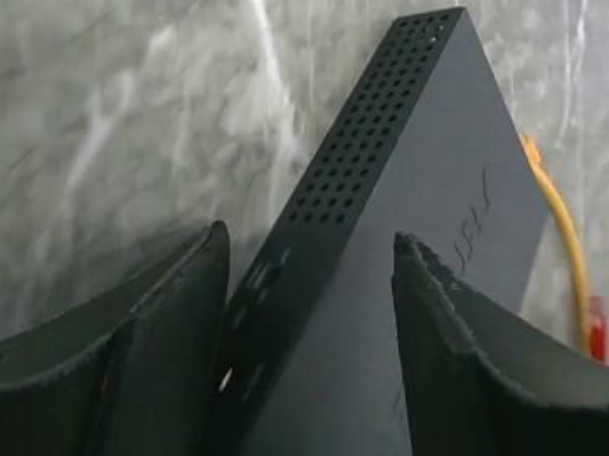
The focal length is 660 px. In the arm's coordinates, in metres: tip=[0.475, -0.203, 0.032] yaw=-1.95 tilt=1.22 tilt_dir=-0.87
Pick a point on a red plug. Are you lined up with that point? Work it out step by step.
Red plug: pixel (596, 308)
Going straight down, the gripper lands at: (243, 242)
Gap right in the picture ≈ 0.282 m
Gap up in the picture ≈ -0.040 m
Picture right, in the arm's axes = (cos(yaw), sin(yaw)) = (cos(-1.95), sin(-1.95)) = (-0.370, -0.929)
Picture up, in the arm's axes = (-sin(yaw), cos(yaw)) = (0.929, -0.370)
Move = gap right * picture right + gap up * picture up = 0.282 * (-0.370, -0.929) + (-0.040) * (0.929, -0.370) = (-0.141, -0.247) m
Goal = tip + move = (0.475, -0.203) + (-0.141, -0.247) = (0.334, -0.450) m
Distance to move = sqrt((-0.141)^2 + (-0.247)^2) = 0.284 m
Lined up (within 0.02 m)? 0.284 >= 0.02, so no
